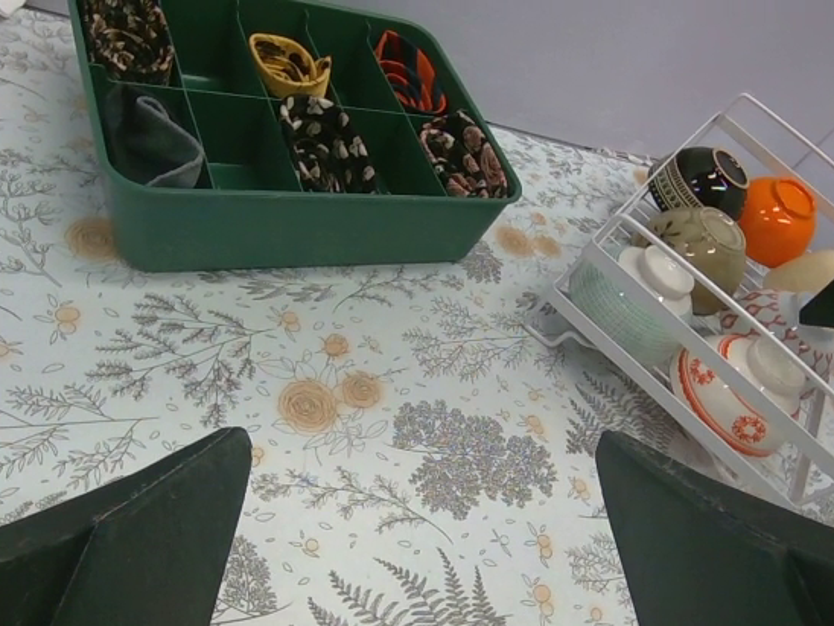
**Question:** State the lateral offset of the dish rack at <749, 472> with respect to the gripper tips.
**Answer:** 24.7 centimetres right

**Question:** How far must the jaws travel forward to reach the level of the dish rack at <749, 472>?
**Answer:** 15.1 centimetres

